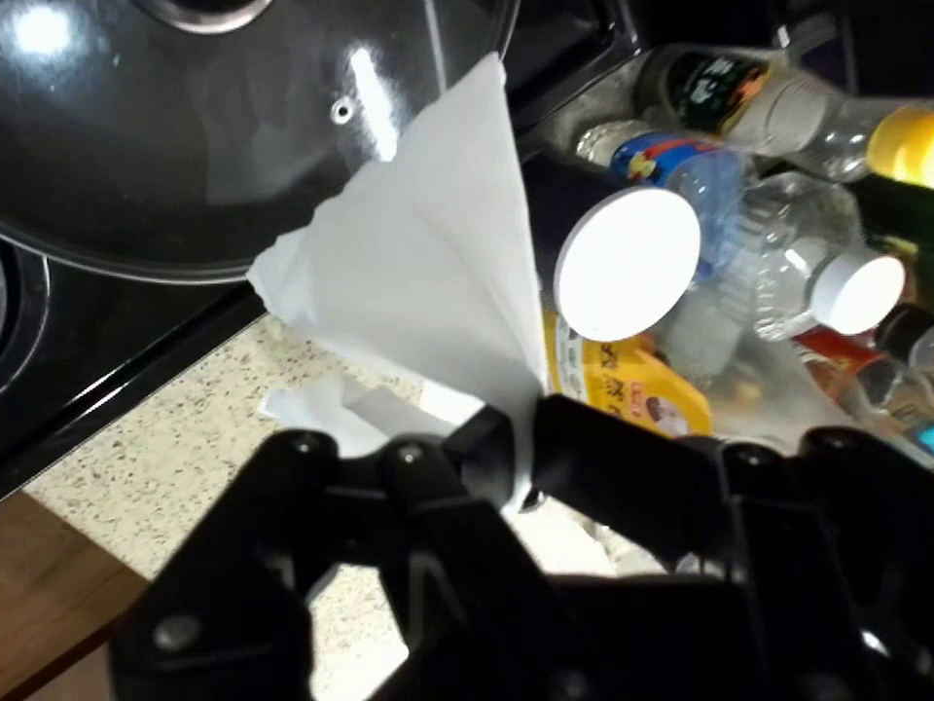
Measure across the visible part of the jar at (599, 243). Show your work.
True size: about 7.9 cm
Edges: (571, 326), (623, 178)
Apparent size = sqrt((623 - 571)^2 + (326 - 178)^2) = 157 px
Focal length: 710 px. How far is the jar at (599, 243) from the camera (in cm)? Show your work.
Distance = focal length * true size / apparent size = 710 * 7.9 / 157 = 35.7 cm
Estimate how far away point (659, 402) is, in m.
0.446
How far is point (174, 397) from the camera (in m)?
0.477
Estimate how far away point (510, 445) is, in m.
0.150
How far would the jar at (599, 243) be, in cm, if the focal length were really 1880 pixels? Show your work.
Distance = focal length * true size / apparent size = 1880 * 7.9 / 157 = 94.6 cm
